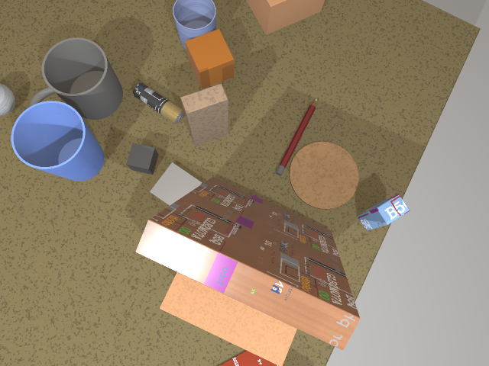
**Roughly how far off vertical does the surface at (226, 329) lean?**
90 deg

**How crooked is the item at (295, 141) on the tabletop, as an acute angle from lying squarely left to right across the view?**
63 deg

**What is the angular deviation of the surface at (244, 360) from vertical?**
60 deg

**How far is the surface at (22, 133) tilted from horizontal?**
85 deg

